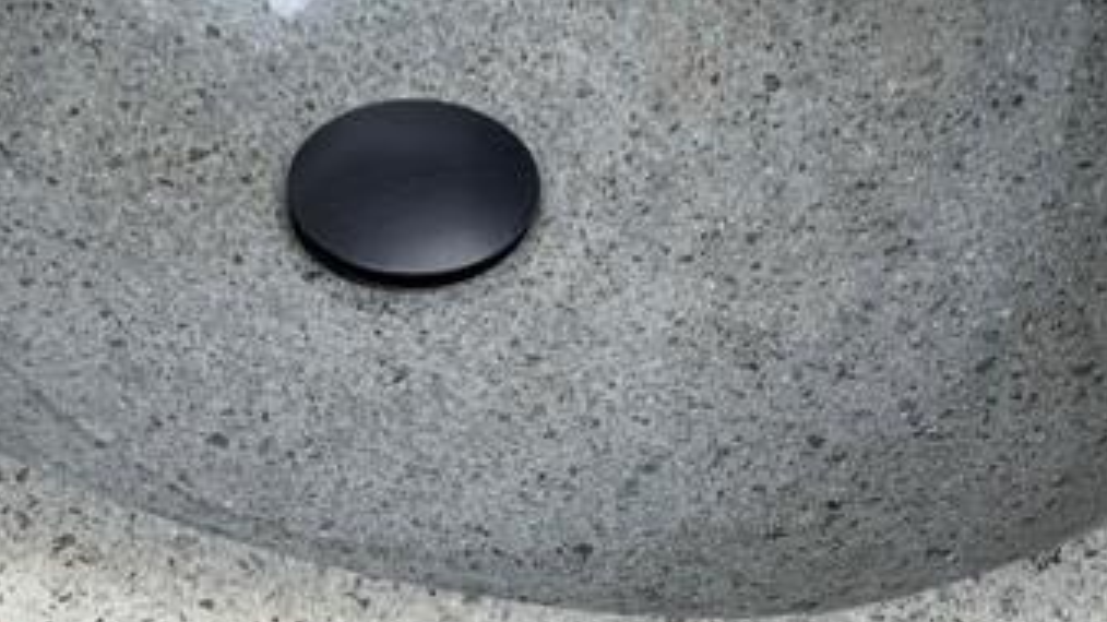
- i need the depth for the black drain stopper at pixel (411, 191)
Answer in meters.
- 0.962 m.
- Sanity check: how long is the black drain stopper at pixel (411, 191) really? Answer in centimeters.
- 6.8 cm.
